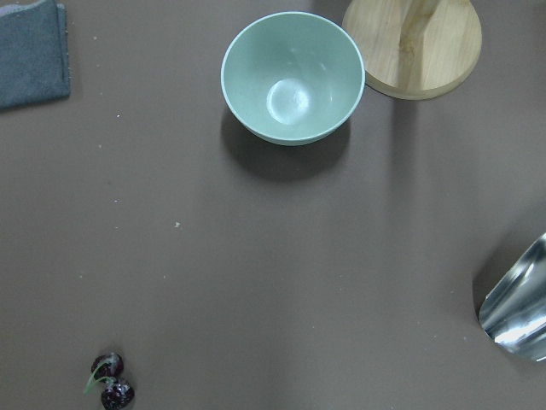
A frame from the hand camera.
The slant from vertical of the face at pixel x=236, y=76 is 30°.
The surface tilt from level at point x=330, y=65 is 55°.
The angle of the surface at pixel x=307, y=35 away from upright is 33°.
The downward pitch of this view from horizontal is 77°.
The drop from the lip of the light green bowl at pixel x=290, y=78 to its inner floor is 4.7cm.
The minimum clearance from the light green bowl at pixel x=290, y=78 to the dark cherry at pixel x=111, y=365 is 23.6cm.
